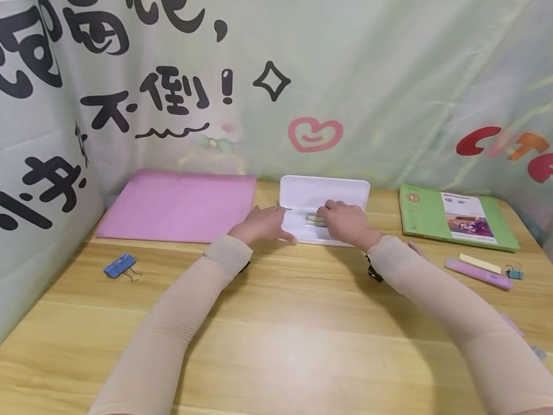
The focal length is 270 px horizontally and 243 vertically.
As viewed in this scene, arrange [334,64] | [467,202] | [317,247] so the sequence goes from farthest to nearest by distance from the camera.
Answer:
[467,202] > [317,247] > [334,64]

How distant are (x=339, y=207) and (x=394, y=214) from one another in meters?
0.213

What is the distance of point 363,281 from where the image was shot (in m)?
0.515

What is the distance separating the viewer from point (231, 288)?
1.702 feet

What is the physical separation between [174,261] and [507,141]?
764mm

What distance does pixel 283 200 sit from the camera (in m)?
0.632

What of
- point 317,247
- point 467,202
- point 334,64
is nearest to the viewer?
point 334,64

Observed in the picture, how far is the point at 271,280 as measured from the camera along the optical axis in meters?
0.522

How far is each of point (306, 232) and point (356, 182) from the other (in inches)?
6.52

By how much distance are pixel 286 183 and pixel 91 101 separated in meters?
0.414

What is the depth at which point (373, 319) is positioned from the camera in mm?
468

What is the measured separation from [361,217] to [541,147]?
0.438 meters

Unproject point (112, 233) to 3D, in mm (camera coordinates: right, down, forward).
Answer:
(-360, 62, 601)

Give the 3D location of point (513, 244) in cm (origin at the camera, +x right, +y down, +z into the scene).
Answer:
(50.6, 8.8, 56.4)

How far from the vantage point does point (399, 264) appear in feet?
1.361

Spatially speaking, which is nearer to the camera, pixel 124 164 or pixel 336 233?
pixel 336 233

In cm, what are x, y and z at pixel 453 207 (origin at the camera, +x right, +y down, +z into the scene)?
(43.0, 0.0, 64.5)

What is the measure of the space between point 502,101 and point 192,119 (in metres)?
0.617

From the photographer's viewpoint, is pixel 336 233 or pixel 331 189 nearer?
pixel 336 233

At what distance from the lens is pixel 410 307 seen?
477 millimetres

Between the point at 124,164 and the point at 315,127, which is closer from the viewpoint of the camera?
the point at 315,127

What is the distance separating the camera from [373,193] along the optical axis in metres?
0.743

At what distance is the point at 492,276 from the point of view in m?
0.516
